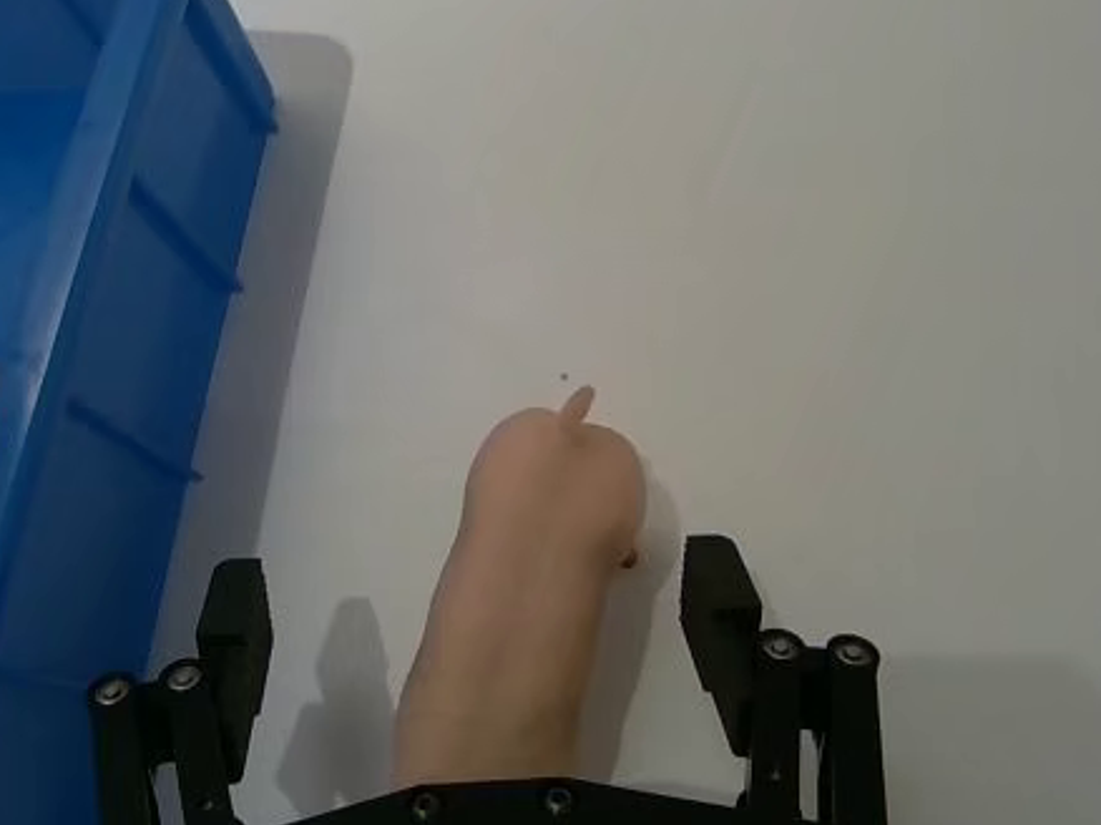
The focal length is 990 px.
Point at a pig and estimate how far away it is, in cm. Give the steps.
Location: (554, 504)
Endpoints: (444, 573), (601, 617)
Span in the image = √((601 - 444)² + (617 - 573)²) = 163 px
Real span ≈ 2.7 cm
Distance = focal length · real span / span in the image = 990 · 2.7 / 163 = 16.4 cm
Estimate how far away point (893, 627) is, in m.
0.19
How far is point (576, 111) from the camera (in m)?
0.25
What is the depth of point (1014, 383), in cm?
20.2
